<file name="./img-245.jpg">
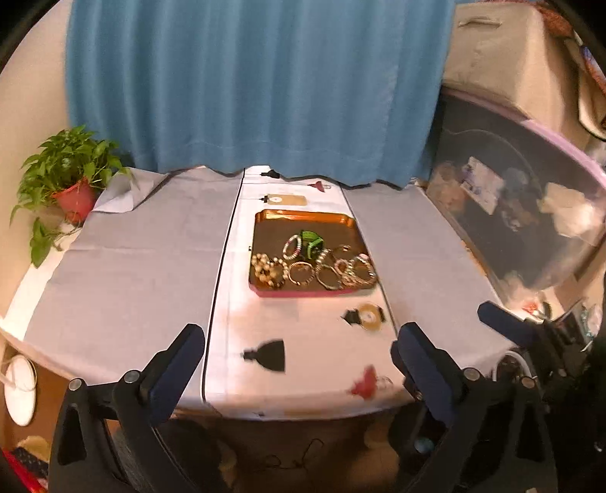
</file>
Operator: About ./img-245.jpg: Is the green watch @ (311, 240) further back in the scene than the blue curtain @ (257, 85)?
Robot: No
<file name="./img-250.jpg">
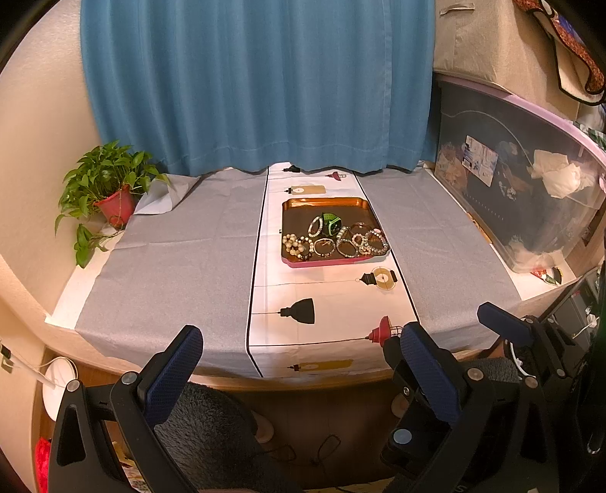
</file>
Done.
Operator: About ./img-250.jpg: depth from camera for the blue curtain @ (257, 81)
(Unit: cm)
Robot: 62.8 cm
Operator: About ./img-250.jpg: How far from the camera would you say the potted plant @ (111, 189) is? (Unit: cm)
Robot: 57.7 cm
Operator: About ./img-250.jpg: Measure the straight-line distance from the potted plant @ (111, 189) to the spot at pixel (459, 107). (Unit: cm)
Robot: 119.0 cm
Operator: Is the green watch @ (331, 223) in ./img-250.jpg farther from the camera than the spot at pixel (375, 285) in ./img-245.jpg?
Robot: Yes
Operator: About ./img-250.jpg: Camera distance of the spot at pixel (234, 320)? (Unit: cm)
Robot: 42.1 cm
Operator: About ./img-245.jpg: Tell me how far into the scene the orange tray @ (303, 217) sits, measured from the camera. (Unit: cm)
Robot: 60.4 cm
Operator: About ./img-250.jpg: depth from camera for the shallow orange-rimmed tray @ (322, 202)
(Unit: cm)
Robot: 69.6 cm
